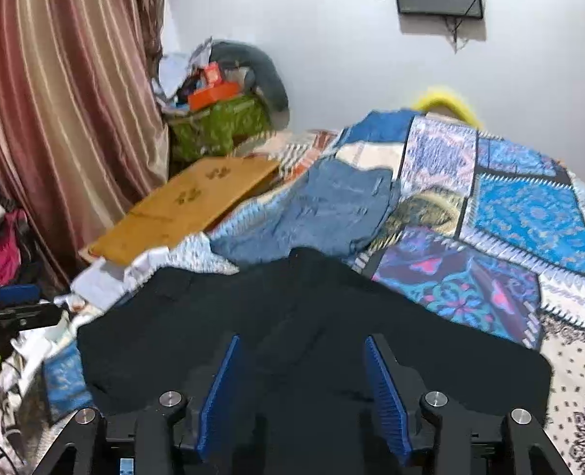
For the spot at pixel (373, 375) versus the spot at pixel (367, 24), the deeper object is the spot at pixel (367, 24).
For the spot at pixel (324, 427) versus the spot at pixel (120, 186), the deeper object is the spot at pixel (120, 186).
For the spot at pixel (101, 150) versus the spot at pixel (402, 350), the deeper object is the spot at pixel (101, 150).
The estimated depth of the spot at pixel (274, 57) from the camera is 152.3 centimetres.
